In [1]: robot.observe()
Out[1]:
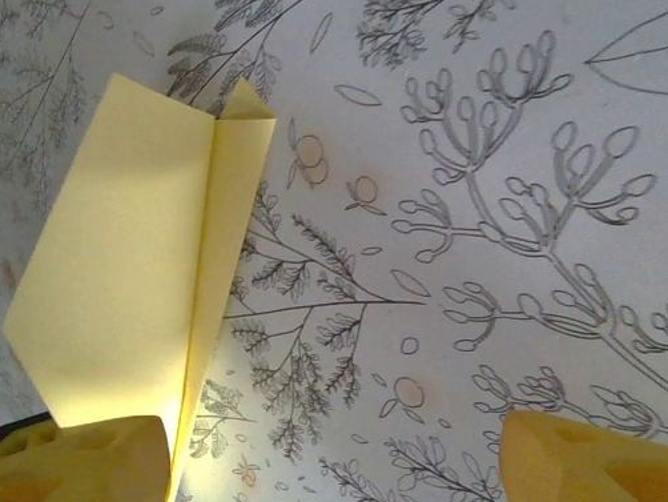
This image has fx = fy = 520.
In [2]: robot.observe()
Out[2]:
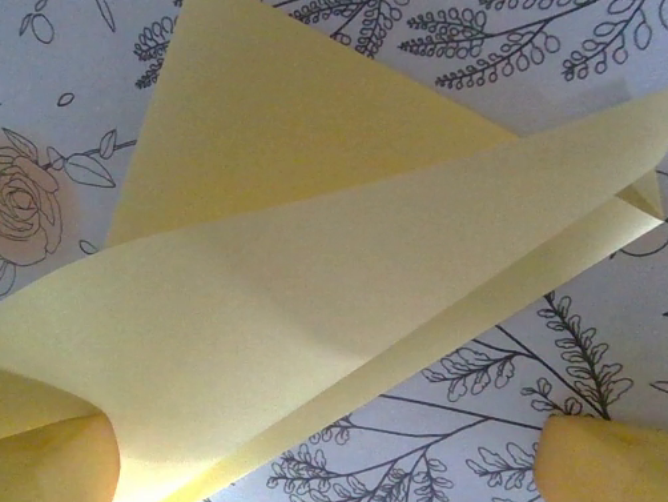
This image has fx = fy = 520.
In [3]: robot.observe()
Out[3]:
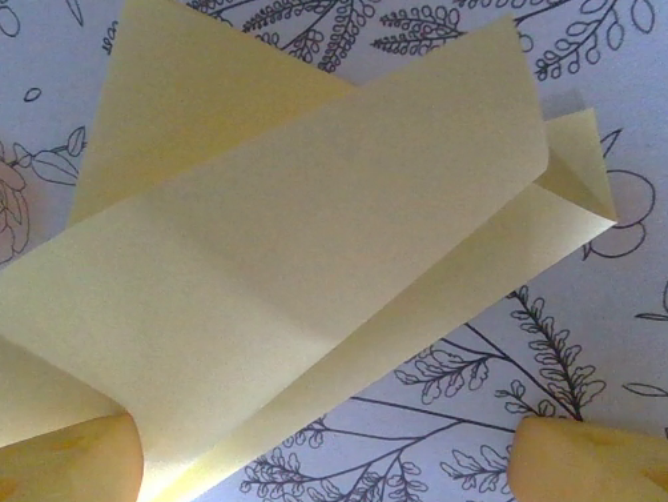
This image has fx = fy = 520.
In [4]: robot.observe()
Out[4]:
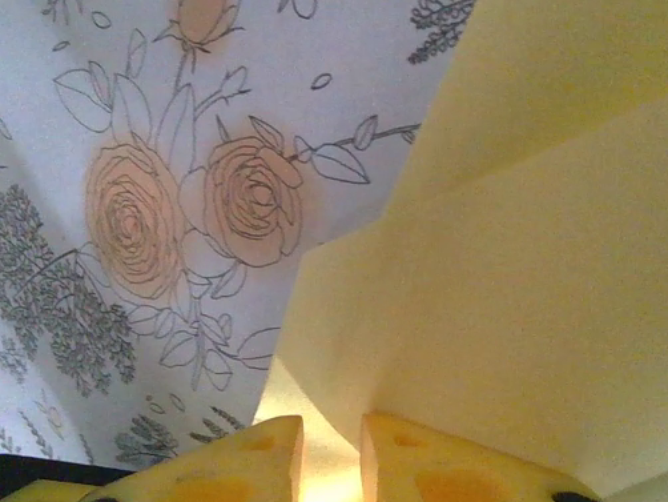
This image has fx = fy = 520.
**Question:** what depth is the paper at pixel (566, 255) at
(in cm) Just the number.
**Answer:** 6.6

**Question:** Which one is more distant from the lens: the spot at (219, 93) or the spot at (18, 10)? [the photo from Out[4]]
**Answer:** spot at (18, 10)

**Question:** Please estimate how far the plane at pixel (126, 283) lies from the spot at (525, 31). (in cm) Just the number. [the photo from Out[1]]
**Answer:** 13.0

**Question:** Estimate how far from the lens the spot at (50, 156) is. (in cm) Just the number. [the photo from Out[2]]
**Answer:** 10.4

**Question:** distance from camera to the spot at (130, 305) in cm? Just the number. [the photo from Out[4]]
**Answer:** 13.5

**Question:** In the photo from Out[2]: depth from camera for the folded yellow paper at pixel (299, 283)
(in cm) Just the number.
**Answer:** 9.0

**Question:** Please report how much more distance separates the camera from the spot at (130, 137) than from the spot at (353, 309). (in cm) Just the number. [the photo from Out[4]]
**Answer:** 3.3

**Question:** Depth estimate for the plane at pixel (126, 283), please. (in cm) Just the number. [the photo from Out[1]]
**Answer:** 16.1

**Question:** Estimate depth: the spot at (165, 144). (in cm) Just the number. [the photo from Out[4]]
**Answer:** 11.4

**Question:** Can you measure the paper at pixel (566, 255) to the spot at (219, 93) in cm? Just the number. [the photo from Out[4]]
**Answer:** 7.1

